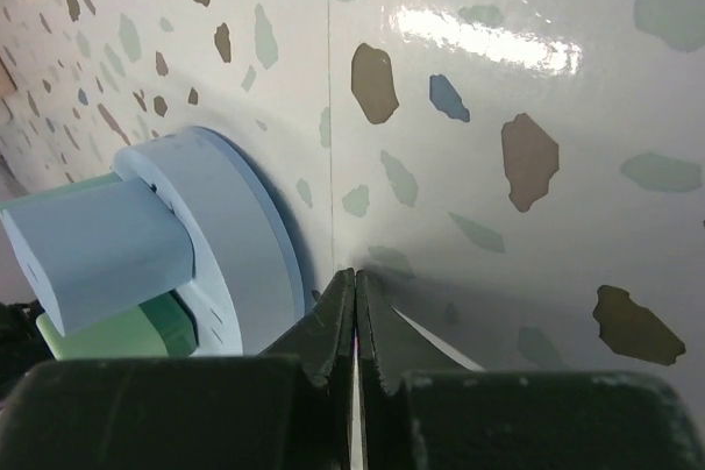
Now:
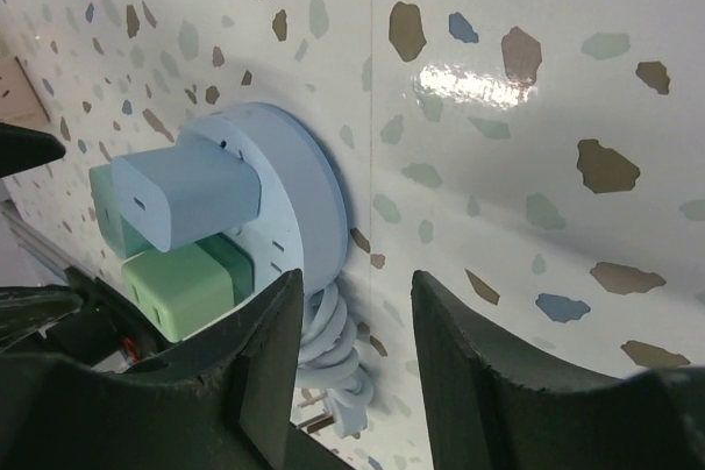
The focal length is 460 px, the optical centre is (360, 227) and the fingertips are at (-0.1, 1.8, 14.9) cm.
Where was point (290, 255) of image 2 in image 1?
[228, 331]
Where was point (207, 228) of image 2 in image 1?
[117, 308]
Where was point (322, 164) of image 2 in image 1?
[272, 221]
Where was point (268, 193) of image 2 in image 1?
[202, 258]
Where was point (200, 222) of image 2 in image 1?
[104, 305]
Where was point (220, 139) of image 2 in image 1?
[150, 181]
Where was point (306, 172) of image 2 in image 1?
[250, 236]
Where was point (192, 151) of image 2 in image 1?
[106, 200]
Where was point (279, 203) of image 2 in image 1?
[214, 273]
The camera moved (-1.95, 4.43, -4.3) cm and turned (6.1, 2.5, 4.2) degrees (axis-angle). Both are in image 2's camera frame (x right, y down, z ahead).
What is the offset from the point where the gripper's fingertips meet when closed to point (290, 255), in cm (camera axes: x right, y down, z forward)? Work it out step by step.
Match in image 1: (228, 331)
Lens distortion: small
Corrected for the turn = (228, 331) rotated by (-6.1, -2.5, -4.2) degrees = (212, 396)
Shift in y = 396 - 255 = 141 px
Pixels from centre = 396 - 227 = 169 px
Depth = (focal length * move down - pixels from centre * move ahead) / shift = (460 * 4.43 - 169 * (-4.3)) / 141 = (2037.8 - (-726.7)) / 141 = 2764.5 / 141 = 19.6 cm
Right of the camera = (x - centre x) * depth / focal length = (290 - 360) * 19.6 / 460 = -3.0 cm
Down from the camera = (y - centre y) * depth / focal length = (255 - 227) * 19.6 / 460 = 1.2 cm
Offset = (right, down, depth) - fingertips = (-3.0, 1.2, 19.6) - (-0.1, 1.8, 14.9) = (-2.9, -0.6, 4.7) cm
Is that point where the fingertips would close? no
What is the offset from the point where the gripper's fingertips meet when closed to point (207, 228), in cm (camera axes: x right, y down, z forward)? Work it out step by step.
Match in image 1: (117, 308)
Lens distortion: small
Corrected for the turn = (117, 308) rotated by (-6.1, -2.5, -4.2) degrees = (92, 382)
Shift in y = 382 - 228 = 154 px
Pixels from centre = 382 - 227 = 155 px
Depth = (focal length * move down - pixels from centre * move ahead) / shift = (460 * 4.43 - 155 * (-4.3)) / 154 = (2037.8 - (-666.5)) / 154 = 2704.3 / 154 = 17.6 cm
Right of the camera = (x - centre x) * depth / focal length = (207 - 360) * 17.6 / 460 = -5.9 cm
Down from the camera = (y - centre y) * depth / focal length = (228 - 227) * 17.6 / 460 = 0.0 cm
Offset = (right, down, depth) - fingertips = (-5.9, 0.0, 17.6) - (-0.1, 1.8, 14.9) = (-5.8, -1.8, 2.7) cm
Is that point where the fingertips would close? no
